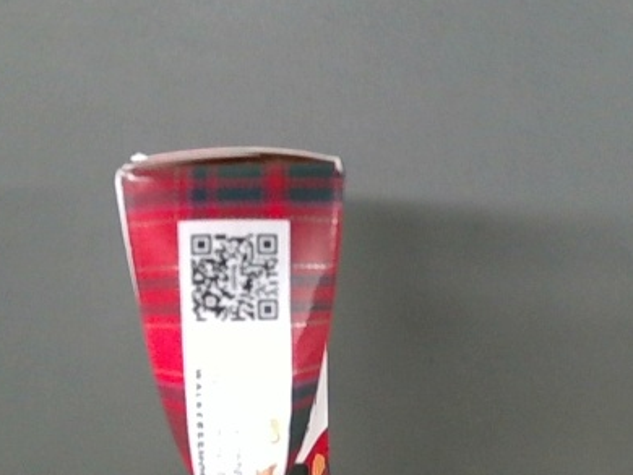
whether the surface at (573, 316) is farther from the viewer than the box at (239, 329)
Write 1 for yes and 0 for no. 1
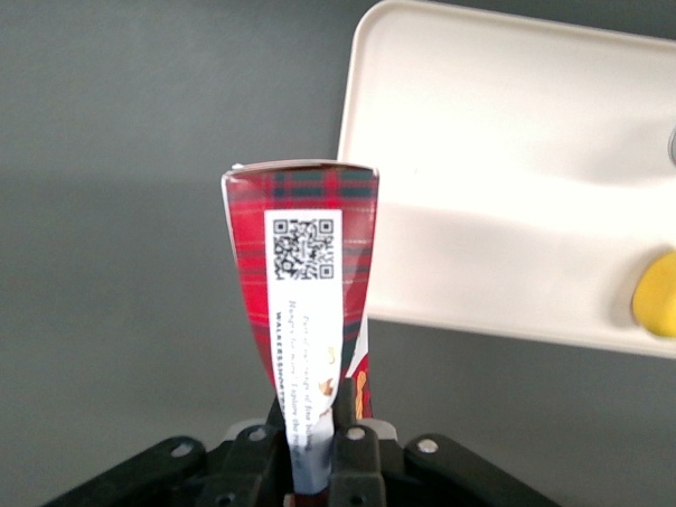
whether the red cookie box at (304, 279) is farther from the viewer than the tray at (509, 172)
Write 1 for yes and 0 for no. 0
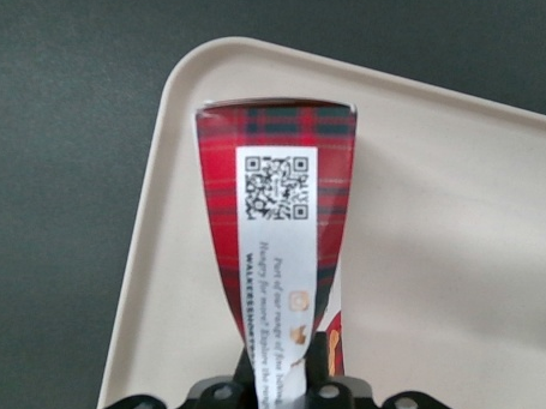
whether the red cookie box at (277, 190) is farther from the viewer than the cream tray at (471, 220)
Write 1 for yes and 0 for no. 0
